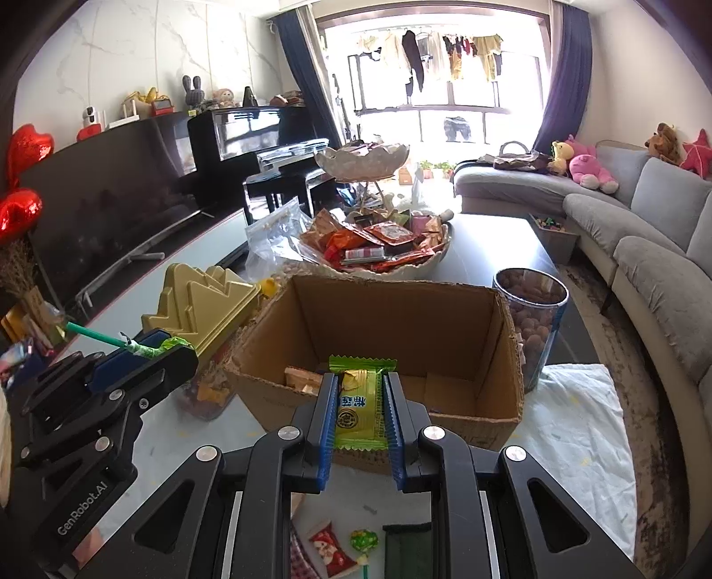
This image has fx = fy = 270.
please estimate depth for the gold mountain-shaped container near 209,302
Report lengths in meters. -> roughly 0.328 m
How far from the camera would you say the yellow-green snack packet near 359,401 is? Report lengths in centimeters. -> roughly 10.8 cm
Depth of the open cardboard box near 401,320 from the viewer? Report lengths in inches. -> roughly 11.7 in
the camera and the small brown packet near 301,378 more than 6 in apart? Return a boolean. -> true
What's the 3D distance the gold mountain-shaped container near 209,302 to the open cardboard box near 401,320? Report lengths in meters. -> roughly 0.248 m
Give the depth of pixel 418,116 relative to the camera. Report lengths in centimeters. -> roughly 320.5 cm
